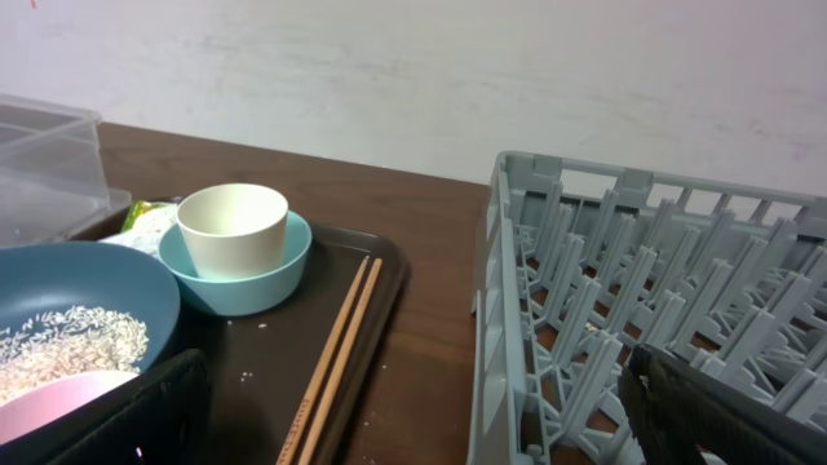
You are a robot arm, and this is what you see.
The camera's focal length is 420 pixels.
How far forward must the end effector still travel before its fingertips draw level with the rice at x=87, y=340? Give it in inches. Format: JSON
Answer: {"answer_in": 6.2}
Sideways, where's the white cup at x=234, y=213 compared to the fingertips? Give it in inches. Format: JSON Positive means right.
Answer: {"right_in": -5.5}
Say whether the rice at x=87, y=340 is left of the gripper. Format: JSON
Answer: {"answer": true}
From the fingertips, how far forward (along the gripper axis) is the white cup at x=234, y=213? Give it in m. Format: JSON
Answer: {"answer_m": 0.233}
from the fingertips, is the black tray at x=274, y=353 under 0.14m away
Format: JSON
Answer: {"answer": false}
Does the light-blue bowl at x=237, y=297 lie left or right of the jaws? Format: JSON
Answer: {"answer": "left"}
